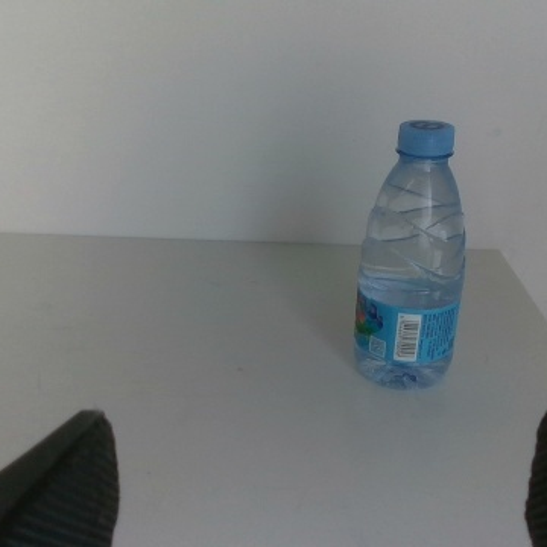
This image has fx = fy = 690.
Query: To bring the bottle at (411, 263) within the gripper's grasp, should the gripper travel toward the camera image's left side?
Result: No.
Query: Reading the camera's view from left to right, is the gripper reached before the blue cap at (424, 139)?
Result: Yes.
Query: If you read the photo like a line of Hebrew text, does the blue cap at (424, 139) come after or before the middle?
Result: Before.
